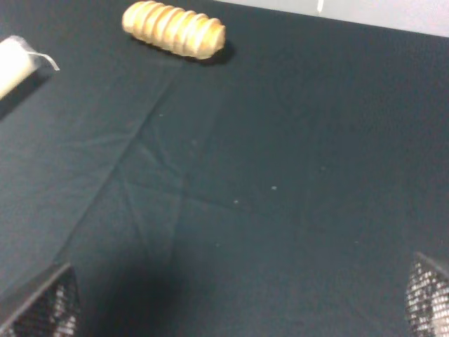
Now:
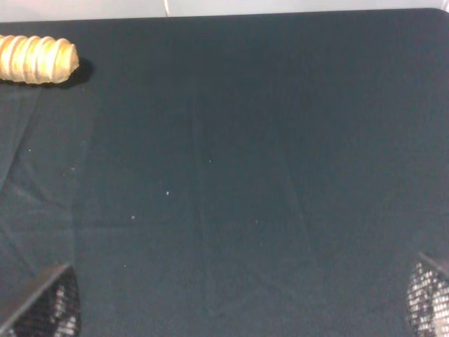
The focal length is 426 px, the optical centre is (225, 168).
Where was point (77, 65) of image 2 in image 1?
[222, 46]
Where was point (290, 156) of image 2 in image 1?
[411, 186]
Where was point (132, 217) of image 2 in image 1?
[236, 201]
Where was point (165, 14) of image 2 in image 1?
[316, 13]
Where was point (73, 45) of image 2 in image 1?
[223, 27]
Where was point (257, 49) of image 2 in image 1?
[403, 67]
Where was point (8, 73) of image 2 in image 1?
[159, 40]
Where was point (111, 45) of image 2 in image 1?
[256, 34]
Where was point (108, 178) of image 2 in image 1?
[222, 159]
